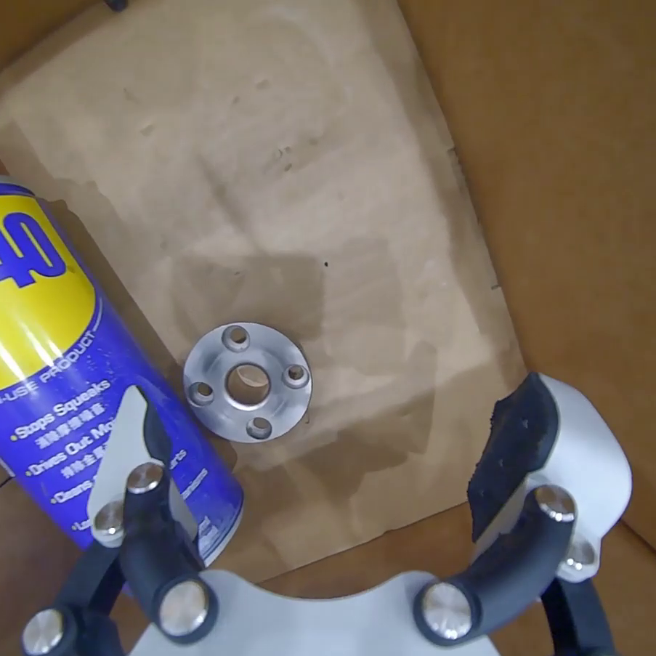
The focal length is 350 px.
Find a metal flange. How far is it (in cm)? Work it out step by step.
Location: (247, 391)
Edge pixels: (184, 382), (312, 382)
Span in pixels = 312 - 184 = 128 px
Physical span ~ 5.5 cm
Distance from the camera = focal length * physical span / span in pixels = 350 * 5.5 / 128 = 15.0 cm
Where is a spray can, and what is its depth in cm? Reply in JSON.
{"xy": [24, 349], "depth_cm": 10.5}
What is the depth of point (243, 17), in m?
0.123
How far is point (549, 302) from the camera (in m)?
0.132
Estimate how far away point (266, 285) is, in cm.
15.7
